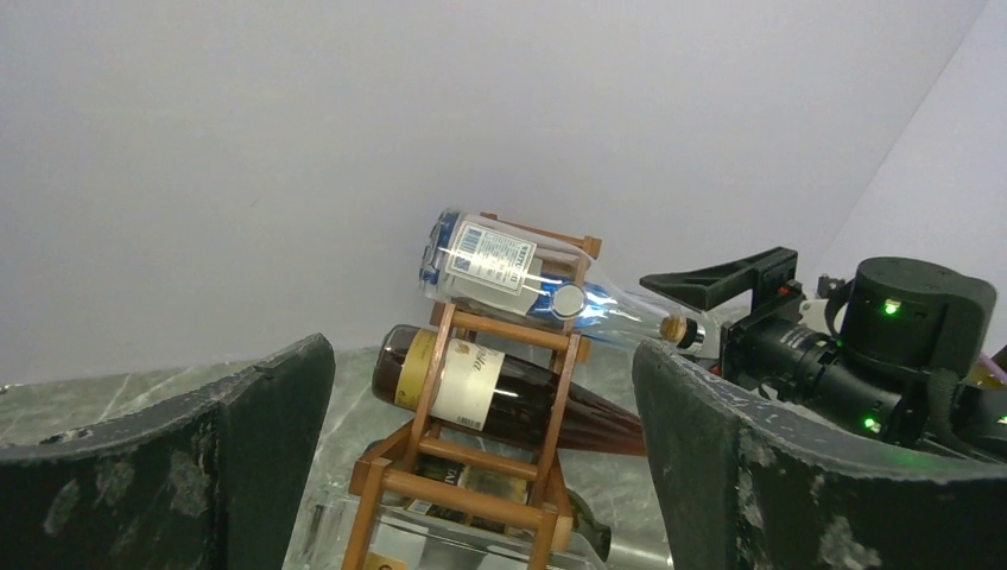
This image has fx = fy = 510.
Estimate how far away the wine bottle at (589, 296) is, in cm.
46.4
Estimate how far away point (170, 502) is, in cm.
7.3
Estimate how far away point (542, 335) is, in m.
0.42
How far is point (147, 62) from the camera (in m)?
0.44
